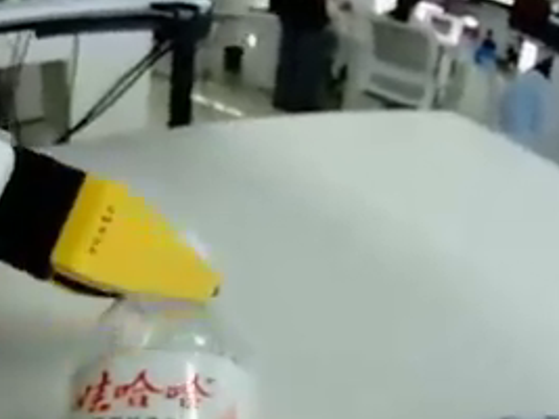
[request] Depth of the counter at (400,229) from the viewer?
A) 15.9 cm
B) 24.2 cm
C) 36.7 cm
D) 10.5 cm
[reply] C
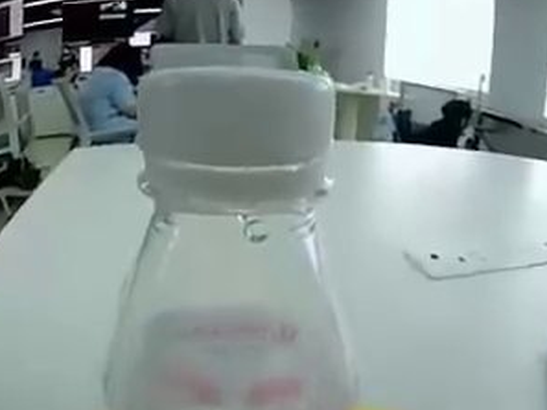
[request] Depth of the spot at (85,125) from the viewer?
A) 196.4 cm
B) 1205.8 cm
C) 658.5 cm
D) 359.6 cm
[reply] A
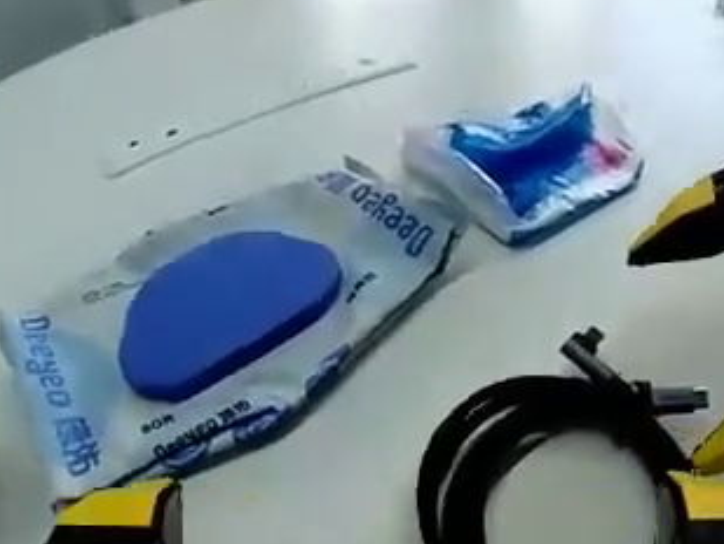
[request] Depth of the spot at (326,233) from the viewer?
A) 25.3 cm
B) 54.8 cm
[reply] A
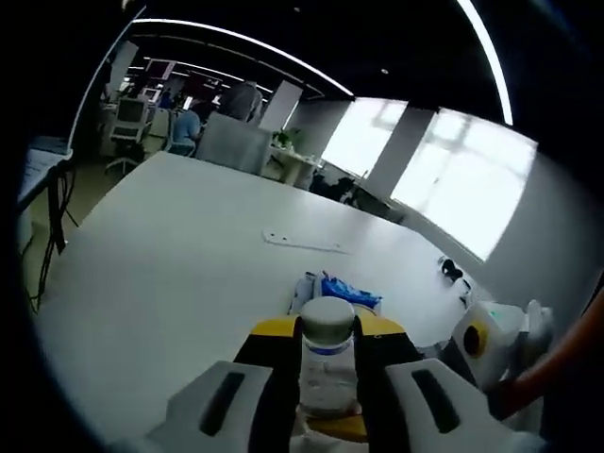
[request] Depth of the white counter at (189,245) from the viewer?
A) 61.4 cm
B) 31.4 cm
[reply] B
